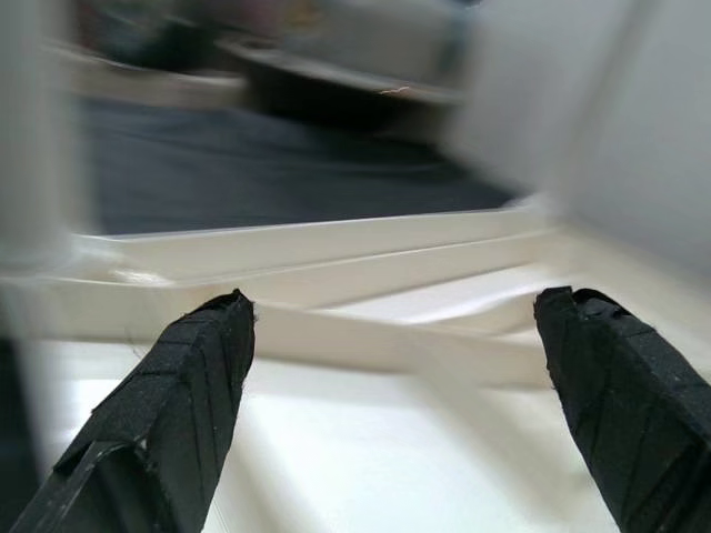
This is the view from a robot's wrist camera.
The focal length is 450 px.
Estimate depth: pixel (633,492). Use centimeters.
7.0 cm

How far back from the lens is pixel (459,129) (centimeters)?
84.5 cm

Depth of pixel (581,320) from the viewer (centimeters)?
8.4 cm

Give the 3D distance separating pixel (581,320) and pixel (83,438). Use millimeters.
84 mm

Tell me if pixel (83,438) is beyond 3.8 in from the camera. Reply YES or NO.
NO

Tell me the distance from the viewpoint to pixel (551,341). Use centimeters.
9.7 cm

